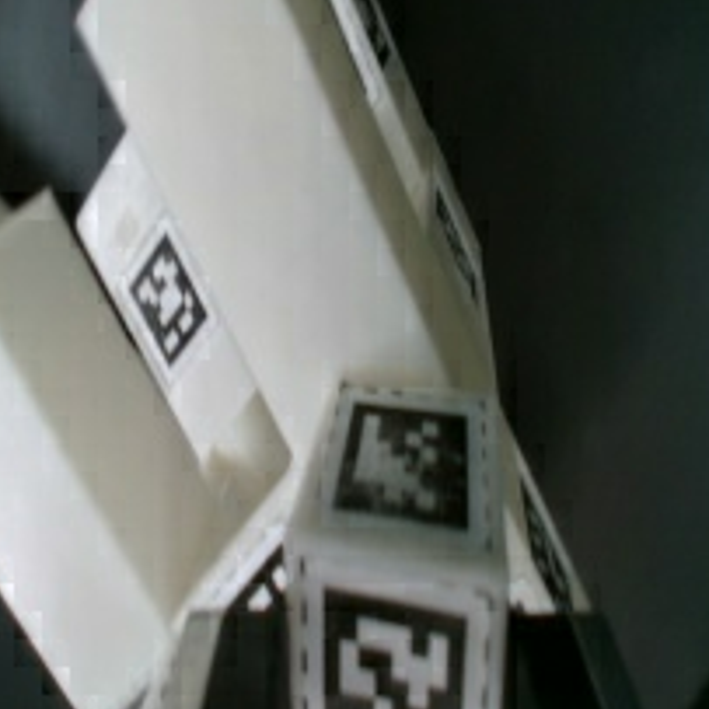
Do you think the spot at [382, 612] or the long white panel at pixel [256, 179] is closer to the camera? Answer: the spot at [382, 612]
Report the depth value at the spot at [347, 155]. Give it in mm. Answer: approx. 101 millimeters
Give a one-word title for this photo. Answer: Markers
Give me the depth of the spot at [508, 410]. Give it in mm. Answer: approx. 211 millimeters
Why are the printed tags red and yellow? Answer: They aren't; the printed tags are black and white.
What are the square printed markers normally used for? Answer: They are normally used to help cameras identify and locate objects.
